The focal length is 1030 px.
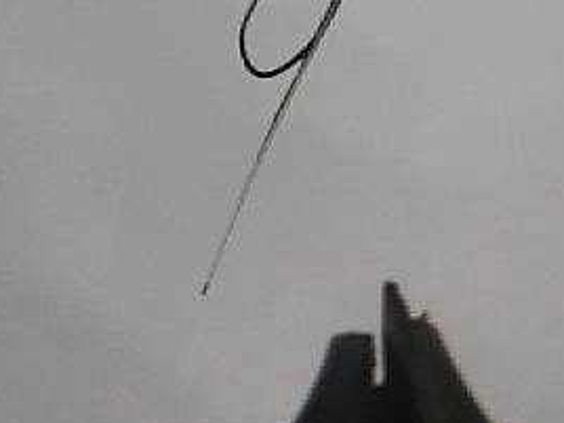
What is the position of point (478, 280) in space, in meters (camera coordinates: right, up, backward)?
(0.072, -0.025, -0.376)

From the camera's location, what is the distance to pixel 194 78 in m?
0.45

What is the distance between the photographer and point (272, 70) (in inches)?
16.89

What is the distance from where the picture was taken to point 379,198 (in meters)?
0.40

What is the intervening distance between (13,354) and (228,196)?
145 millimetres

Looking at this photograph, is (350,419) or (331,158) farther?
(331,158)

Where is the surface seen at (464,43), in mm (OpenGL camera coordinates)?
(68, 63, -382)

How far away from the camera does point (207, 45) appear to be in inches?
17.61

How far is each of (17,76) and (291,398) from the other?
0.681 feet

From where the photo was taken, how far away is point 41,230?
50.0 centimetres

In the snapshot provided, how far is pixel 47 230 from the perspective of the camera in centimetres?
49.8

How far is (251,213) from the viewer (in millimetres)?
435

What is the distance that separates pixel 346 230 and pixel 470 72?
0.262 feet

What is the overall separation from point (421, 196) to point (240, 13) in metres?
0.12

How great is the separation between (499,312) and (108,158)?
198mm

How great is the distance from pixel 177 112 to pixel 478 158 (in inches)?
5.66

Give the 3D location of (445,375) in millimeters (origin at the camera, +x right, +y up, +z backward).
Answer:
(16, -16, -99)

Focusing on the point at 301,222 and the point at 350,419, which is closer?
the point at 350,419

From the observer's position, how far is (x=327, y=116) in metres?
0.41

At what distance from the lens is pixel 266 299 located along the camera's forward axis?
1.414 ft
